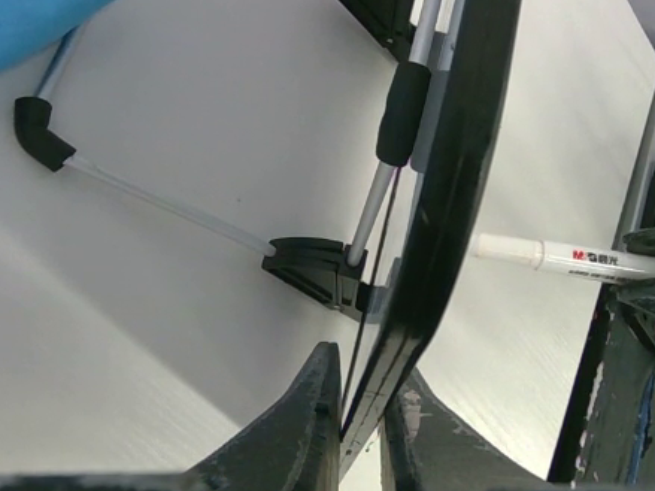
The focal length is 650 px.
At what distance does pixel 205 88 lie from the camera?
27.3 cm

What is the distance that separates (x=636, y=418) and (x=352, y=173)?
28.3 centimetres

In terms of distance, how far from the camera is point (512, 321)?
374 mm

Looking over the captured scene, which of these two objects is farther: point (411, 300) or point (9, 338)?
point (9, 338)

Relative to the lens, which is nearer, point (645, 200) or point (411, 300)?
point (411, 300)

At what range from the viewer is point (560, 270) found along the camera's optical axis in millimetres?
193

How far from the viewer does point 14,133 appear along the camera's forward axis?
220 millimetres

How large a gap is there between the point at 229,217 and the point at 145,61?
0.068 m

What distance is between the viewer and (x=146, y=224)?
0.241 metres

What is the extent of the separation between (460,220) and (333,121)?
25.4 centimetres

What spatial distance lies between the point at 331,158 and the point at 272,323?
0.292 ft

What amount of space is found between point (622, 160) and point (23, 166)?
46.9 cm

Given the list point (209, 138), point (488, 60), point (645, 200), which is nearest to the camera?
point (488, 60)

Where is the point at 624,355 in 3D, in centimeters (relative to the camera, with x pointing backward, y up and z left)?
(-44.1, -7.8, -21.1)

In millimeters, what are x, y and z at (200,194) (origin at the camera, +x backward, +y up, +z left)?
(-259, 20, 49)

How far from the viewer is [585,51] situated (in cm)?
53.1

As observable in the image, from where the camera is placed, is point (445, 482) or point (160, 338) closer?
point (445, 482)

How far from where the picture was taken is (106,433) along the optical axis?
0.700 ft

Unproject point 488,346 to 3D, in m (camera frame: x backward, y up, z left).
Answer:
(-0.353, -0.057, -0.090)

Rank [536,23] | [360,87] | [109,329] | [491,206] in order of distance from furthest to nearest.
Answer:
[536,23] > [491,206] > [360,87] > [109,329]

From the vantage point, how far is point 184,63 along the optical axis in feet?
0.883

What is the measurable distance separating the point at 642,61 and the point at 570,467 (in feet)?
1.403

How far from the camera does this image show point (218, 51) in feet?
0.925
